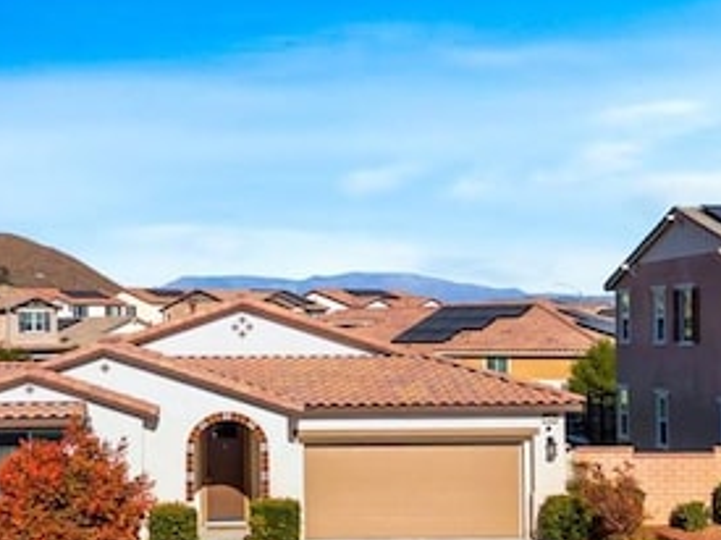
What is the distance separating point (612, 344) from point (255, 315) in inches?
749

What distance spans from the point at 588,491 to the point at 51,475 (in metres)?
12.2

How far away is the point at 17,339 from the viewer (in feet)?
246

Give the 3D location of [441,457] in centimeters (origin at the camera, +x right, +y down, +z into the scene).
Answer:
(169, 395, 2479)

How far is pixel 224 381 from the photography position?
24.1 meters

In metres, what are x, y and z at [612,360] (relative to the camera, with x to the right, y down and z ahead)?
(8.78, 3.23, 42.43)

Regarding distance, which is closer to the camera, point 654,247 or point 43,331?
point 654,247

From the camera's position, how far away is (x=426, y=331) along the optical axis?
54.2m

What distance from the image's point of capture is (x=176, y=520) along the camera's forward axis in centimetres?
2173

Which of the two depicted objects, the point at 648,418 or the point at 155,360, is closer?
the point at 155,360

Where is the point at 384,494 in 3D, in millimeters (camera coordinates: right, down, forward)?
(484, 4708, 24546)

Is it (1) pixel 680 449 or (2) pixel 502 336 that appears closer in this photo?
(1) pixel 680 449

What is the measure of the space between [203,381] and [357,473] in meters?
3.80

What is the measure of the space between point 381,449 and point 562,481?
378cm

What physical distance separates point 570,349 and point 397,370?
2392cm

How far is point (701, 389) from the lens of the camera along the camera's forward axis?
3182 centimetres

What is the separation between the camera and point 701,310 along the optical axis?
3207 centimetres

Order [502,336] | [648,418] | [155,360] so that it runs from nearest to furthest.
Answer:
[155,360]
[648,418]
[502,336]

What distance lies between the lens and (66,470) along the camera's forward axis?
613 inches

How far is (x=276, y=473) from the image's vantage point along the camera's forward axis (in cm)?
2403

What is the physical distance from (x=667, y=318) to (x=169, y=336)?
14434 mm

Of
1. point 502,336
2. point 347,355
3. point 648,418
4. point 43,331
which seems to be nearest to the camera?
point 347,355

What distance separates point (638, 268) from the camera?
36.9 meters
